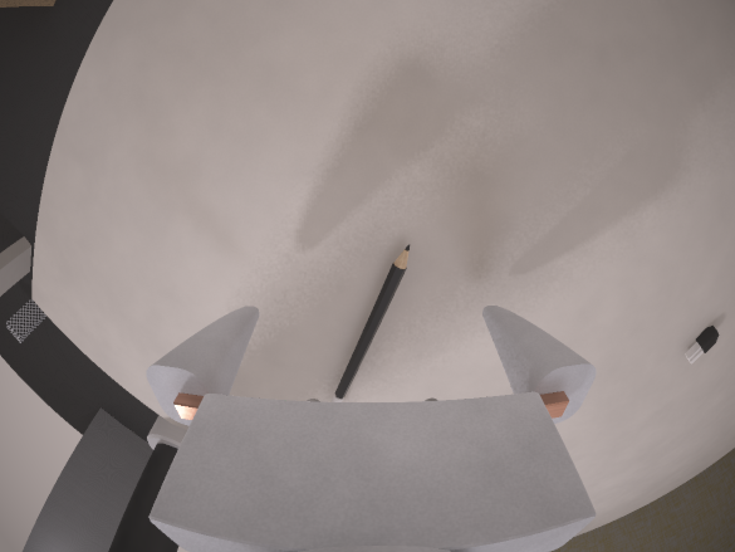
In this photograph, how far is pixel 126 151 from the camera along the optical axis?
0.137 m

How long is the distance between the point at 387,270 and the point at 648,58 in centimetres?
17.3

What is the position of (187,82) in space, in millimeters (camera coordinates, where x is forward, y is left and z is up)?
(119, 83, 89)

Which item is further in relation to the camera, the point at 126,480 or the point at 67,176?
the point at 126,480

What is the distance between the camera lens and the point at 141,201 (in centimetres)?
15.3

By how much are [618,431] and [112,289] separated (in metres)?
0.464

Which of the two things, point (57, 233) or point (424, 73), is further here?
point (57, 233)

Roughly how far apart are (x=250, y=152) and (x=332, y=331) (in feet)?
0.349

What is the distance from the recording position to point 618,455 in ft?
0.879

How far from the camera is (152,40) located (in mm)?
106

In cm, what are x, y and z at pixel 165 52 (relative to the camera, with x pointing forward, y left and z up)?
(11.0, 9.6, 10.5)

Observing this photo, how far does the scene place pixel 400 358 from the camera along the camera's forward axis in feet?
0.639

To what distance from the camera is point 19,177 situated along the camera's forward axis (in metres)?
0.890

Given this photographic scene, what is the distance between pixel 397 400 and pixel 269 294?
11.3 centimetres

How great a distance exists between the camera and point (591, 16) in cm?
8.7

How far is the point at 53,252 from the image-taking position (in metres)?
0.179

